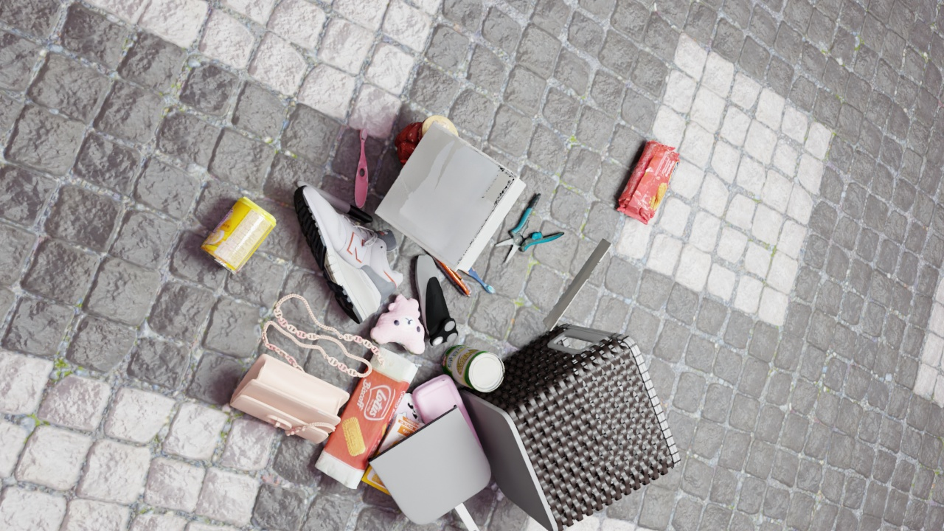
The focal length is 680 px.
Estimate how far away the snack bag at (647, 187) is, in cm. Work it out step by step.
Endpoints: (666, 145), (630, 217)
Physical size ≈ 16.0 cm
Size in pixels = sqrt((666 - 630)^2 + (217 - 145)^2) = 80 px
Distance = focal length * physical size / size in pixels = 680 * 16.0 / 80 = 136.0 cm
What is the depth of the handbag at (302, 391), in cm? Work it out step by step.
Endpoints: (304, 297), (231, 407)
Physical size ≈ 21.1 cm
Size in pixels = sqrt((304 - 231)^2 + (407 - 297)^2) = 132 px
Distance = focal length * physical size / size in pixels = 680 * 21.1 / 132 = 108.7 cm
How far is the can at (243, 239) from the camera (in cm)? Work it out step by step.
Endpoints: (261, 207), (216, 262)
Physical size ≈ 10.7 cm
Size in pixels = sqrt((261 - 216)^2 + (262 - 207)^2) = 71 px
Distance = focal length * physical size / size in pixels = 680 * 10.7 / 71 = 102.5 cm
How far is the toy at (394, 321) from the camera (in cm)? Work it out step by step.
Endpoints: (412, 298), (412, 353)
Physical size ≈ 9.4 cm
Size in pixels = 353 - 298 = 55 px
Distance = focal length * physical size / size in pixels = 680 * 9.4 / 55 = 116.2 cm
